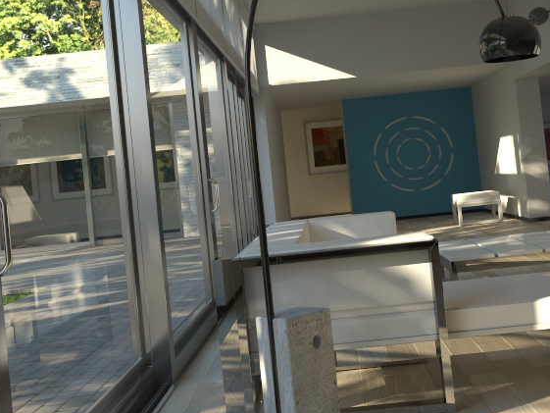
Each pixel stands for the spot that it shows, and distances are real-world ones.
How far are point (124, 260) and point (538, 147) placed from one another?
28.8ft

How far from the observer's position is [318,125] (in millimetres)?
19001

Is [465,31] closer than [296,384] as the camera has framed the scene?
No

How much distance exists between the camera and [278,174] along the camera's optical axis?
13748mm

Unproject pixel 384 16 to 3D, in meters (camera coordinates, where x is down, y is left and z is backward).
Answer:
(-2.59, -1.50, -11.65)

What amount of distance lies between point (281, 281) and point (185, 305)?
174 centimetres

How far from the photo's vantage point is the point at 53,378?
9.56 ft

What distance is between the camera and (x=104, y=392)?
3.50 meters

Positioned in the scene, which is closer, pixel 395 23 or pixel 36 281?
pixel 36 281

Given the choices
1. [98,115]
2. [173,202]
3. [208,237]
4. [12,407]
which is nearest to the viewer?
[12,407]

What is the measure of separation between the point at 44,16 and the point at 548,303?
2.15 meters

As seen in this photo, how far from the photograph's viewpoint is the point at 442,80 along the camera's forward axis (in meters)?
13.5

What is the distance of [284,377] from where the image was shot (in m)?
2.85

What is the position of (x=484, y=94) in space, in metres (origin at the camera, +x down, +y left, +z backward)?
(-1.80, -3.39, -13.82)

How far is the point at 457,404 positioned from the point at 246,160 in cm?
852

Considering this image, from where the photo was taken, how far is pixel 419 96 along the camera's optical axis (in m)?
15.1

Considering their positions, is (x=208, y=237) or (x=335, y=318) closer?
(x=335, y=318)

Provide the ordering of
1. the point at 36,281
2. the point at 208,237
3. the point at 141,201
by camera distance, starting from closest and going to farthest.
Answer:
the point at 36,281
the point at 141,201
the point at 208,237

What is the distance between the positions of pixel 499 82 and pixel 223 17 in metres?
6.05

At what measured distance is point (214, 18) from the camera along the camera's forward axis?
7147 millimetres

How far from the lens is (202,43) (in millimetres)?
6772

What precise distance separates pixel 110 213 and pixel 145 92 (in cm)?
67

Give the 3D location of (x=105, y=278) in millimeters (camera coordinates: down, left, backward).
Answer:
(292, 696, -3657)
